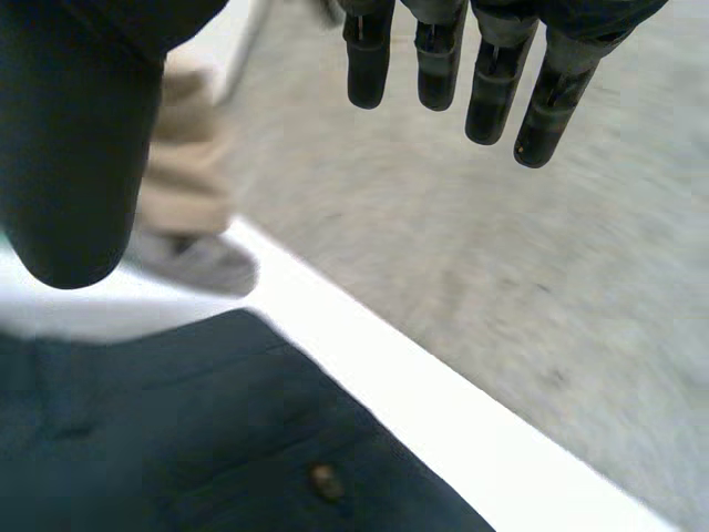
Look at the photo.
Can you tell if the surface at x=706, y=164 is closer to the camera than the surface at x=429, y=247?
(a) Yes
(b) No
(a) Yes
What's the z-distance of the surface at x=598, y=507 from the camera?
(a) 21.3 cm
(b) 46.1 cm
(b) 46.1 cm
Relative to the camera, is the surface at x=397, y=207 farther off than the surface at x=523, y=237?
(a) No
(b) Yes
(b) Yes
From where this photo was taken, how far away is the surface at x=688, y=64?
(a) 51.0 cm
(b) 71.7 cm
(c) 100.7 cm
(a) 51.0 cm
